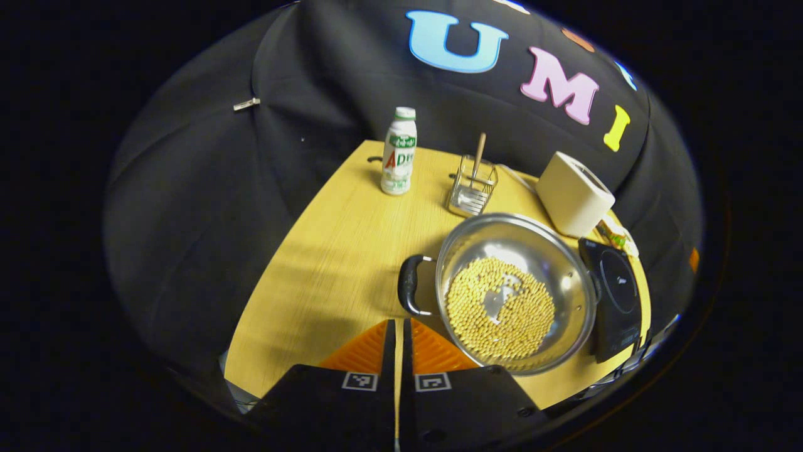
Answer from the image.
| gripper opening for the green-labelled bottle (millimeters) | 56 |
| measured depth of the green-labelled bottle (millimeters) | 333 |
